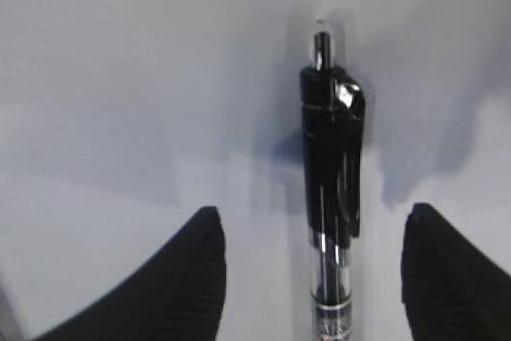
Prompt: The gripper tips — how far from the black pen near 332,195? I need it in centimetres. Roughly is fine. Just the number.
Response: 1

